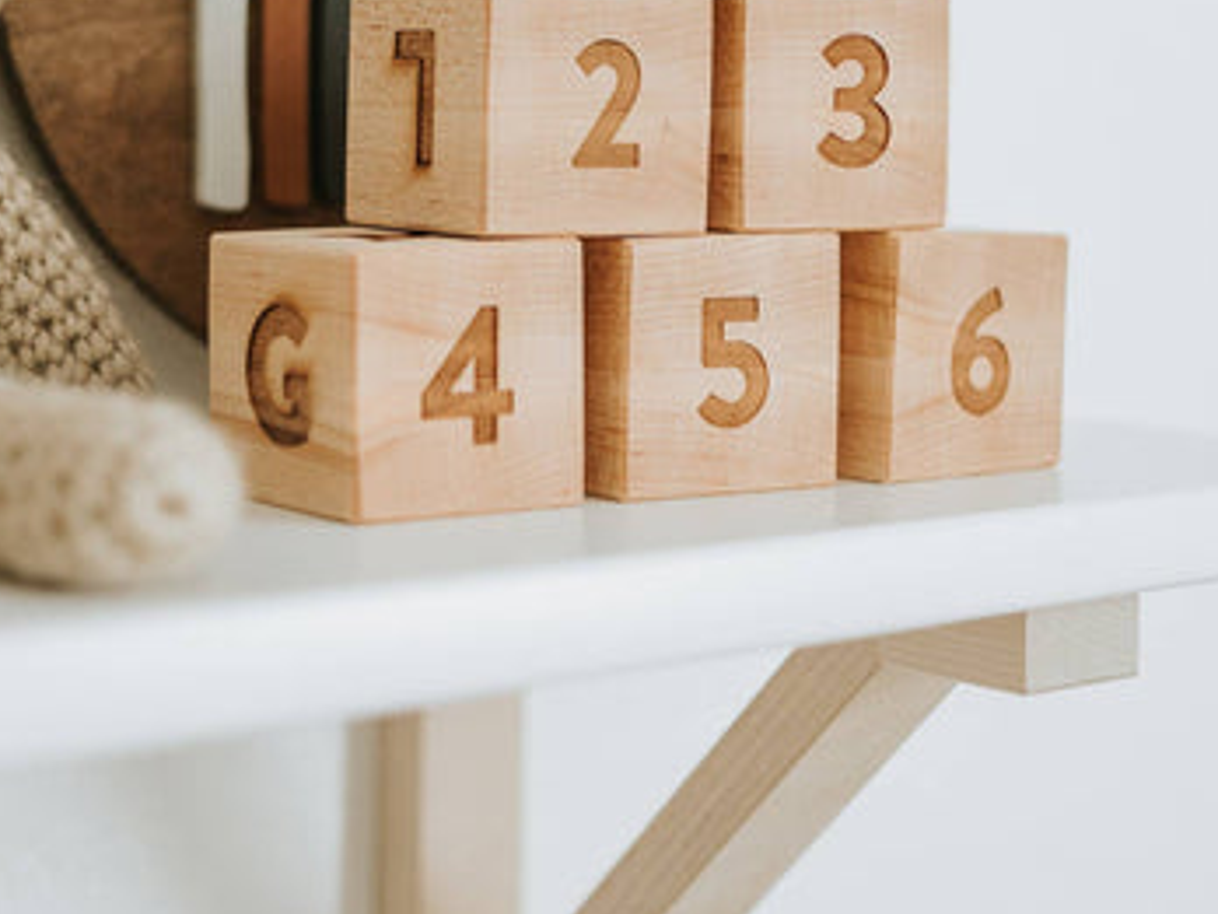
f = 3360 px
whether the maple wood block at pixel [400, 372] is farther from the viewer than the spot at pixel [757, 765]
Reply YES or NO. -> NO
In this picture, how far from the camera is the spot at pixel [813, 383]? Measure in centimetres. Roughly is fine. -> 54 cm
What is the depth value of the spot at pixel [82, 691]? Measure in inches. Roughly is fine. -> 17 in
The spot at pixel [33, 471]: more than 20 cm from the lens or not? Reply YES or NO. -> YES
